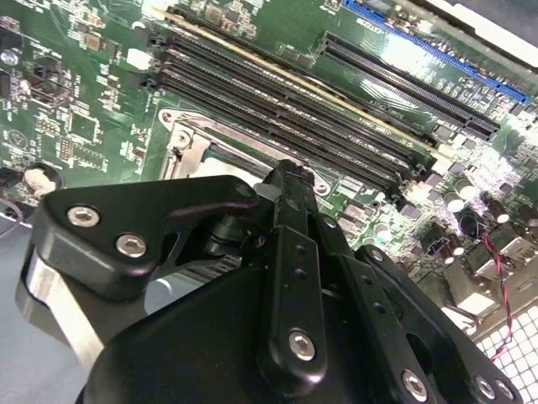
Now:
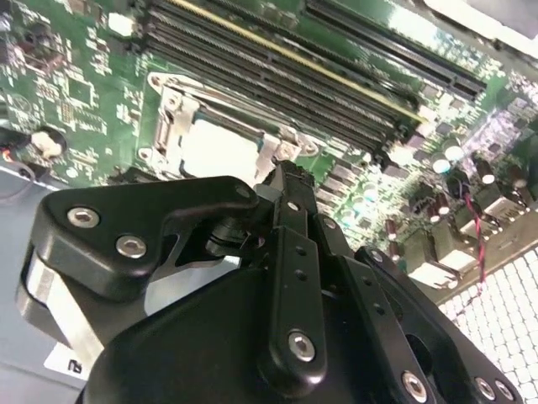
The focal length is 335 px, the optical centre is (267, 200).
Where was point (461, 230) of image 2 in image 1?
[477, 271]
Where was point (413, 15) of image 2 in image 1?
[427, 59]
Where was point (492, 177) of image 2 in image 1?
[506, 216]
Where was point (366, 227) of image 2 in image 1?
hidden
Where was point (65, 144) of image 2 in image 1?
[60, 182]
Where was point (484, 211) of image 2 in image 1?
[500, 251]
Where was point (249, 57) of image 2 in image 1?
[264, 95]
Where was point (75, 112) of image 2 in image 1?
[75, 148]
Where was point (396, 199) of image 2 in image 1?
[407, 241]
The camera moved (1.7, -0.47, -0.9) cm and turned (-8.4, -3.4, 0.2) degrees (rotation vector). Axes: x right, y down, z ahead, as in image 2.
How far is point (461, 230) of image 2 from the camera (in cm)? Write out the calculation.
Same point in image 1: (477, 271)
Lens distortion: small
With the camera's turn undone = (477, 271) rotated by (8.4, 3.4, -0.2) degrees = (501, 222)
Parallax in x = 501 - 461 = 40 px
Pixels from centre = 501 - 267 = 234 px
Depth = (focal length × move right - pixels from centre × move ahead) / parallax = (335 × 1.7 - 234 × (-0.9)) / 40 = (569.5 - (-210.6)) / 40 = 780.1 / 40 = 19.5 cm
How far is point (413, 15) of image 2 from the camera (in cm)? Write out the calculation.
Same point in image 1: (427, 59)
Lens distortion: small
With the camera's turn undone = (427, 59) rotated by (8.4, 3.4, -0.2) degrees = (466, -10)
Parallax in x = 466 - 413 = 53 px
Pixels from centre = 466 - 267 = 199 px
Depth = (focal length × move right - pixels from centre × move ahead) / parallax = (335 × 1.7 - 199 × (-0.9)) / 53 = (569.5 - (-179.1)) / 53 = 748.6 / 53 = 14.1 cm
